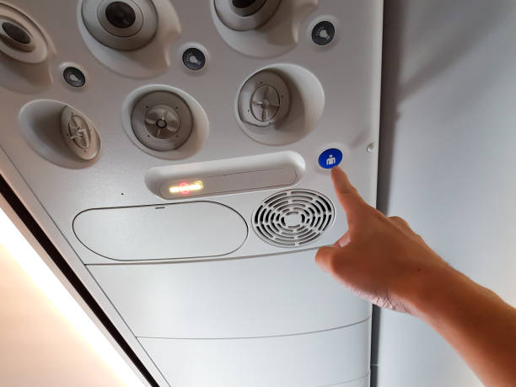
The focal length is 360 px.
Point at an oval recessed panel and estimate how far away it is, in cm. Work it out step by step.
Pixel: (161, 230)
Opposite edges: (75, 232), (247, 230)
Size in the image = √((247 − 75)² + (232 − 230)²) = 172 px
True size ≈ 20.0 cm
Depth = focal length × true size ÷ size in the image = 360 × 20.0 ÷ 172 = 41.9 cm
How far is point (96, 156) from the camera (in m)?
0.366
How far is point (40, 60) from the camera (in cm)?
32.5
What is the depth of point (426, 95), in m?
0.341
